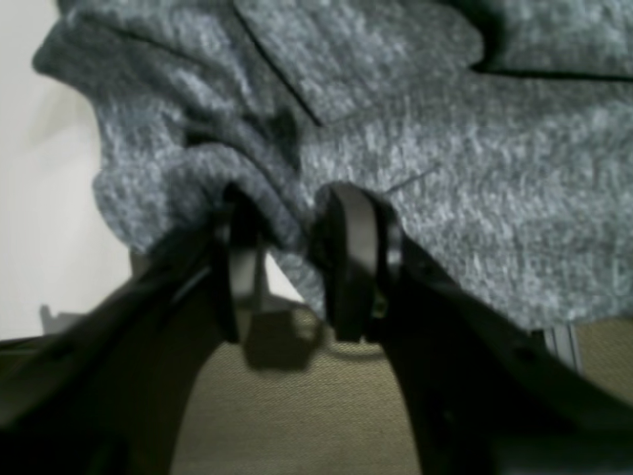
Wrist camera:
- Which of pixel <419, 262> or pixel <629, 80> is the shorter distance from the camera?
- Pixel <419, 262>.
- depth from camera for pixel <54, 129>
- Roughly 11.8 centimetres.
- How far is pixel <495, 105> from the T-shirt @ <467, 165>?
- Roughly 2.2 centimetres.
